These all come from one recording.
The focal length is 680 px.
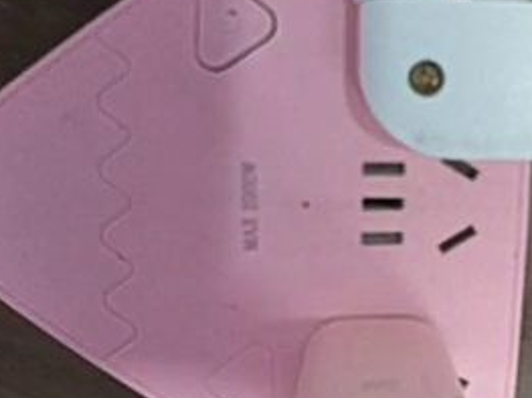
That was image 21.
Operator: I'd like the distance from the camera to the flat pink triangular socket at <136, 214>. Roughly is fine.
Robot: approx. 12 centimeters
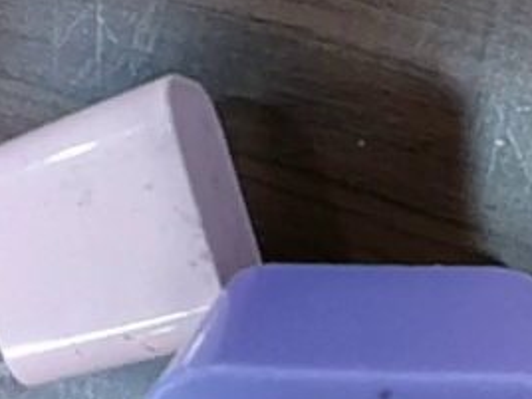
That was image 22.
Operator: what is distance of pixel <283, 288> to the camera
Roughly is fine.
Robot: approx. 8 centimeters
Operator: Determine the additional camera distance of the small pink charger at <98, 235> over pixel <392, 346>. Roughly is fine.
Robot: approx. 4 centimeters
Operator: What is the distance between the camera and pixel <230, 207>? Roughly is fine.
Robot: approx. 11 centimeters
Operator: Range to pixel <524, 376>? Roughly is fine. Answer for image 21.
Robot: approx. 16 centimeters
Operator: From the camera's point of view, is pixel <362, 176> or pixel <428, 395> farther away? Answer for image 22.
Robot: pixel <362, 176>
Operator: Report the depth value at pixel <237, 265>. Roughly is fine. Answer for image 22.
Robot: approx. 10 centimeters
